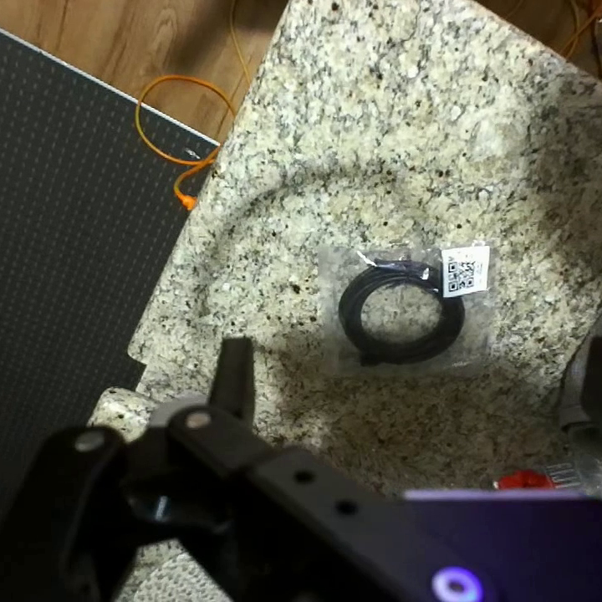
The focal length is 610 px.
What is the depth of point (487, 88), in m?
0.560
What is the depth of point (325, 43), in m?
0.543
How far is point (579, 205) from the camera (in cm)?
61.4
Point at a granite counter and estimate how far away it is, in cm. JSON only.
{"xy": [389, 109], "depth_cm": 57.1}
